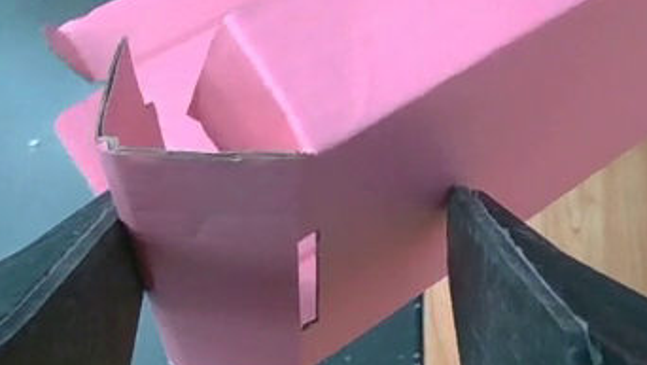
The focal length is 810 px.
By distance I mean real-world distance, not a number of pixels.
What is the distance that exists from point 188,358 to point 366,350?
11.37 inches

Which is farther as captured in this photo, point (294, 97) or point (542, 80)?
point (542, 80)

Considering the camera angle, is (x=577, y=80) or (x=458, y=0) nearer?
(x=458, y=0)

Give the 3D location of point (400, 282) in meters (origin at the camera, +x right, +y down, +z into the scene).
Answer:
(0.015, 0.019, 0.160)

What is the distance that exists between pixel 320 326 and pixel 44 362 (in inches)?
2.65

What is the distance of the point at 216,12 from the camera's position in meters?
0.231

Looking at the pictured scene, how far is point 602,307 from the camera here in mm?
91

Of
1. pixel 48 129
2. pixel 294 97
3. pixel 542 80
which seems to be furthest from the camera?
pixel 48 129

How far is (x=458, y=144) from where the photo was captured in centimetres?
12.9

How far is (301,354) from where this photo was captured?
0.516ft

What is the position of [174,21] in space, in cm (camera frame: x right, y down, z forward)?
(-4.2, -4.6, 22.7)

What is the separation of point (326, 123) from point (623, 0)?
56 millimetres

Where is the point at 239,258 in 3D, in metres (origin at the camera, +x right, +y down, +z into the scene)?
(-0.013, 0.012, 0.128)

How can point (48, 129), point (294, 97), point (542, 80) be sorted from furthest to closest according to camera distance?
point (48, 129), point (542, 80), point (294, 97)

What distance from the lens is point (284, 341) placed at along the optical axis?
152mm

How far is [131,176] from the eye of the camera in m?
0.113

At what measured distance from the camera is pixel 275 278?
0.435ft

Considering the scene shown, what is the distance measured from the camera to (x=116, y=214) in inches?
4.94

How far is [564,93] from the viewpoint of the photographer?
0.139 m

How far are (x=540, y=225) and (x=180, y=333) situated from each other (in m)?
0.311

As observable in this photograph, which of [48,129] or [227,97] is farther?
[48,129]

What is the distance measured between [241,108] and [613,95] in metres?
0.078

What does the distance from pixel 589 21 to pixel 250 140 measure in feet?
0.182
